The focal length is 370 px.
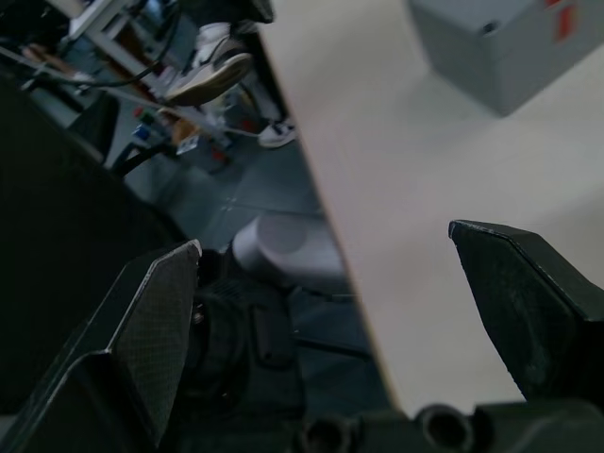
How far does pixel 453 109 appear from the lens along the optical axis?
23.2cm

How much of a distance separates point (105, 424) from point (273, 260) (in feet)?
1.106

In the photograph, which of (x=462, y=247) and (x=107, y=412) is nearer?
(x=107, y=412)

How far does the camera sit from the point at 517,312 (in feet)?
0.240

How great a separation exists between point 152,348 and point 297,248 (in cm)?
35.3

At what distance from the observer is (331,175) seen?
263 mm

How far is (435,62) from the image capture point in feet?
0.785

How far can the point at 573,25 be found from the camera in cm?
18.0

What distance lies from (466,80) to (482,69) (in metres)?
0.028

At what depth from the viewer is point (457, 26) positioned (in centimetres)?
18.4

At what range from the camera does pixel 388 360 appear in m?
0.184

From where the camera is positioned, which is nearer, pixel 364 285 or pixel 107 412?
pixel 107 412

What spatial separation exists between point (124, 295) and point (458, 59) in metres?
0.214

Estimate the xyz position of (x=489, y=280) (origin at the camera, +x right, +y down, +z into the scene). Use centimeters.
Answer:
(4.3, 1.3, 8.4)

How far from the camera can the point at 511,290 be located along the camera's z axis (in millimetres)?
75

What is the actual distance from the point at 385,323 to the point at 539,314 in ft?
0.432

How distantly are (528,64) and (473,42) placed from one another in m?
0.032

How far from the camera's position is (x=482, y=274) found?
0.287ft

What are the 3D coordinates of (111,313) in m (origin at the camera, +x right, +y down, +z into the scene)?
(-0.034, 0.016, 0.066)

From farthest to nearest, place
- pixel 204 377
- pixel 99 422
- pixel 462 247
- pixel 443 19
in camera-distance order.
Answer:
pixel 204 377
pixel 443 19
pixel 462 247
pixel 99 422

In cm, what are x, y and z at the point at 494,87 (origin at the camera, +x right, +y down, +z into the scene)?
(10.2, -7.2, 19.3)

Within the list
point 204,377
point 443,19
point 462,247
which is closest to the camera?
point 462,247
